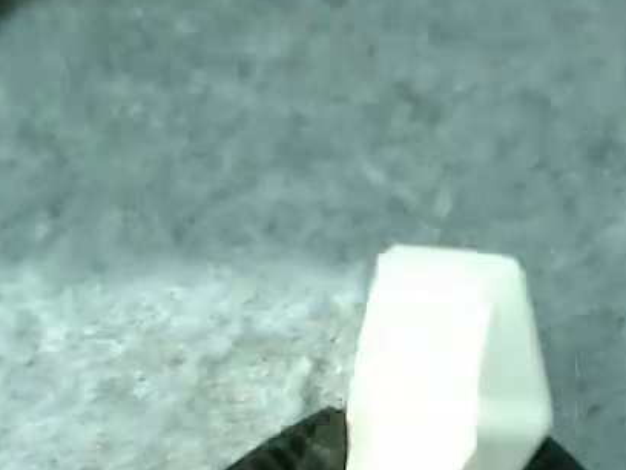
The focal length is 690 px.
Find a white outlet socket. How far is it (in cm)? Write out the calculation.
Location: (441, 381)
Opposite edges: (347, 401), (550, 417)
Apparent size = √((550 - 347)² + (417 - 401)²) = 204 px
Real size ≈ 3.4 cm
Depth = focal length · real size / apparent size = 690 · 3.4 / 204 = 11.5 cm
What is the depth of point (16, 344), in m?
0.13
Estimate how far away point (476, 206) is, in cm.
12.2
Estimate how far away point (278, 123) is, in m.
0.12
